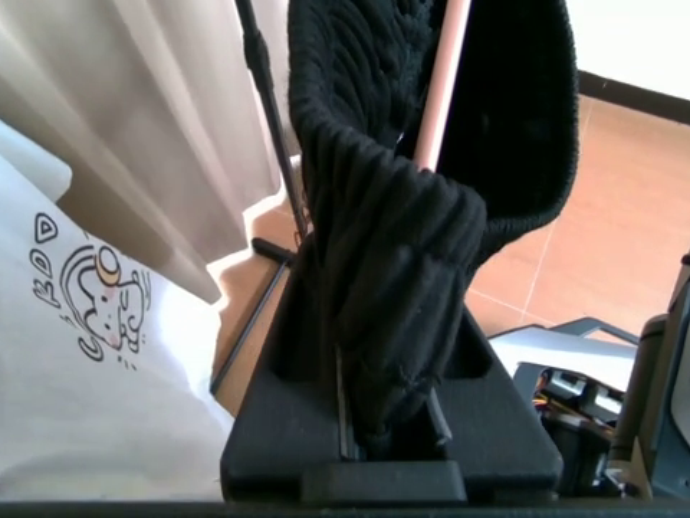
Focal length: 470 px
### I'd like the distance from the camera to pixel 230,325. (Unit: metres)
1.308 m

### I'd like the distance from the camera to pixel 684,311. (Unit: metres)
0.428 m

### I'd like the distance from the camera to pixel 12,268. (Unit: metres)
0.410 m

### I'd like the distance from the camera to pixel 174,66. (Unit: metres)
0.839 m

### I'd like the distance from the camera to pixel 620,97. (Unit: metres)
1.509 m

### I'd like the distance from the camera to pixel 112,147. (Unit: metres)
0.793 m

